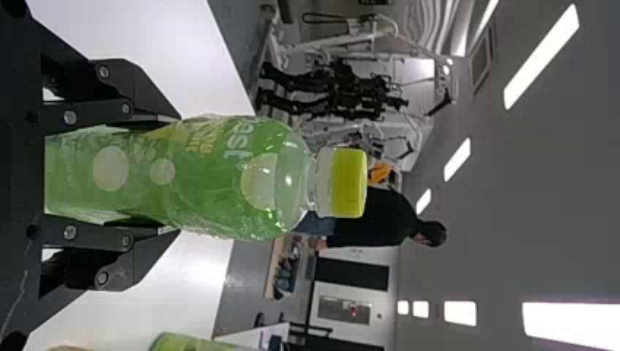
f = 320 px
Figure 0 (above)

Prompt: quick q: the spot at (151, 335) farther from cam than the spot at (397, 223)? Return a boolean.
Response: False

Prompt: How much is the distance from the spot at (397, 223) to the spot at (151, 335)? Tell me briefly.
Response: Close to 2.17 metres.

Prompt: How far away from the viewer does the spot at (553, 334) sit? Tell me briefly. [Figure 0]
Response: Estimated at 2.54 metres.

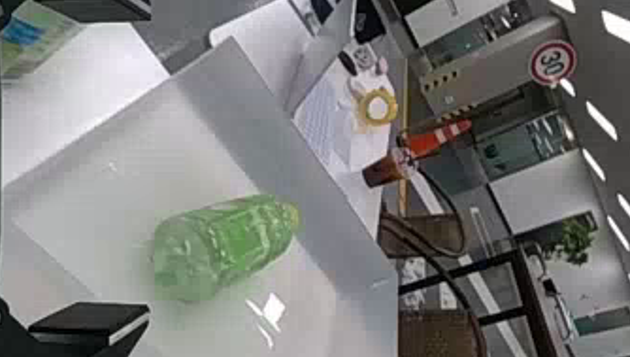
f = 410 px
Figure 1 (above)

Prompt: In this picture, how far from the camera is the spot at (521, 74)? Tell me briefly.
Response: The camera is 7.37 metres from the spot at (521, 74).

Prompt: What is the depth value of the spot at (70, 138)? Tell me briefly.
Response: 0.30 metres, roughly.

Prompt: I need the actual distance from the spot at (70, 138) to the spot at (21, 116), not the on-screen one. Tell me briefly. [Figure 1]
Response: Straight line: 0.03 metres.

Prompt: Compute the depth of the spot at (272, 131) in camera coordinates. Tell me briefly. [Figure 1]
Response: About 0.42 metres from the camera.

